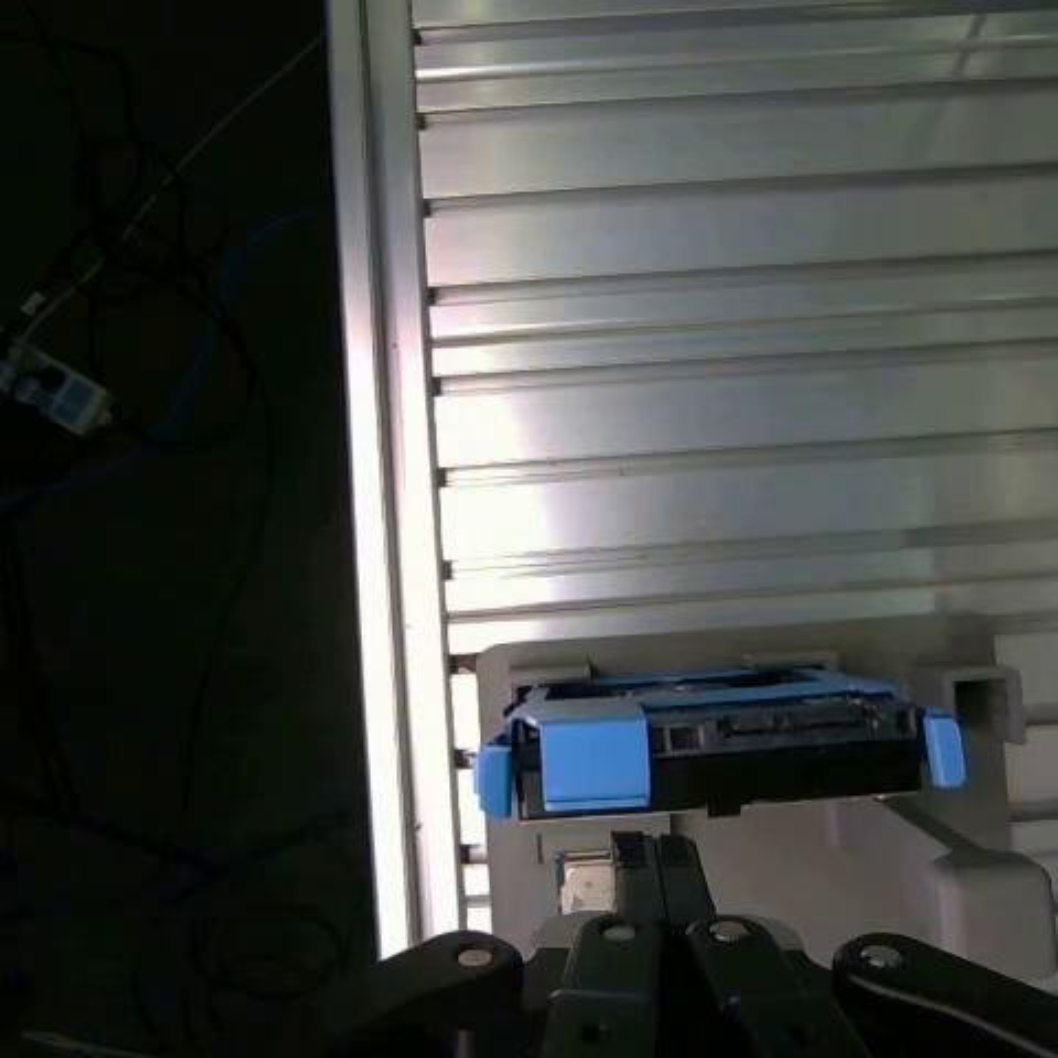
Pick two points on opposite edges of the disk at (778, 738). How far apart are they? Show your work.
True span ≈ 11.2 cm
Endpoints: (480, 755), (955, 728)
Span in pixels = √((955 − 480)² + (755 − 728)²) = 476 px
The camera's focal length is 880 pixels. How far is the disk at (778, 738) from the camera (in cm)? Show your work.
Depth = focal length × true span ÷ span in pixels = 880 × 11.2 ÷ 476 = 20.7 cm
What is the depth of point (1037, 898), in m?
0.222
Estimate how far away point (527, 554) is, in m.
0.372
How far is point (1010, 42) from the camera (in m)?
0.389
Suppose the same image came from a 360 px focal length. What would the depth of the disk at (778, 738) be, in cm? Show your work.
Depth = focal length × true span ÷ span in pixels = 360 × 11.2 ÷ 476 = 8.5 cm
